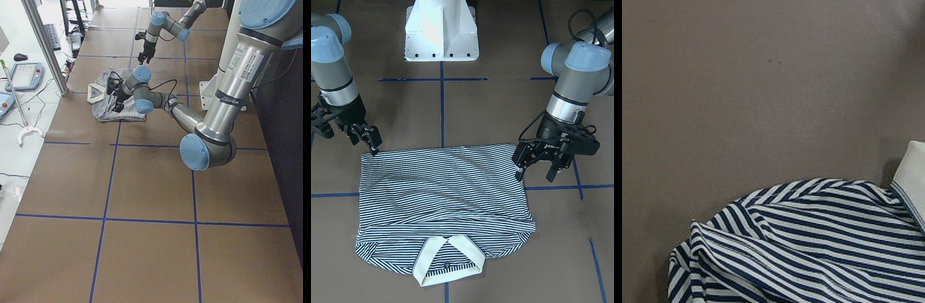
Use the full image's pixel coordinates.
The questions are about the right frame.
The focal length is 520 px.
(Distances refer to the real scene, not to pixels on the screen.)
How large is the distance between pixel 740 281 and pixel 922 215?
0.135m

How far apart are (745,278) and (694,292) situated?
0.028 meters

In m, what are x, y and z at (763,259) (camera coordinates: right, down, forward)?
(-0.006, 0.061, 0.299)

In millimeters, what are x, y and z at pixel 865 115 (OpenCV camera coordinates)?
(69, -27, 395)

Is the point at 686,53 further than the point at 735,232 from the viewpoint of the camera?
Yes

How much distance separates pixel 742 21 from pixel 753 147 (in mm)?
110

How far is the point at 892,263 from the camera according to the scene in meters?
0.339

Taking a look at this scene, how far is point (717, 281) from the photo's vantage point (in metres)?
0.286

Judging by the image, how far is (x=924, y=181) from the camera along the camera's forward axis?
36.3 cm

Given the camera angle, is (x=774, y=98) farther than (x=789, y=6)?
No

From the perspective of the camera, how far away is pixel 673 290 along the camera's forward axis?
0.917ft

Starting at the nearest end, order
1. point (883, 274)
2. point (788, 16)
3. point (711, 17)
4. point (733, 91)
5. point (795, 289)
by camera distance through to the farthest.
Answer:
point (795, 289) → point (883, 274) → point (733, 91) → point (711, 17) → point (788, 16)

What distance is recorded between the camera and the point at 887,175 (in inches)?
14.78

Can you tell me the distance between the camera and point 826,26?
42.7cm

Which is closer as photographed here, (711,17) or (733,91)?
(733,91)

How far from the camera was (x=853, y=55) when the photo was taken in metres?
0.421

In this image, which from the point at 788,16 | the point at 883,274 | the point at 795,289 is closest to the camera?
the point at 795,289

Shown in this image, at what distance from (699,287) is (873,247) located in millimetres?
121

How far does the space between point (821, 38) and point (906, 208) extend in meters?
0.150

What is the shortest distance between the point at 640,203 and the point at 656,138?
0.148 feet

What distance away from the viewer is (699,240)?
0.936ft

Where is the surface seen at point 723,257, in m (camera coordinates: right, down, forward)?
(-0.027, 0.058, 0.288)

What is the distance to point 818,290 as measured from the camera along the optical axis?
301 millimetres
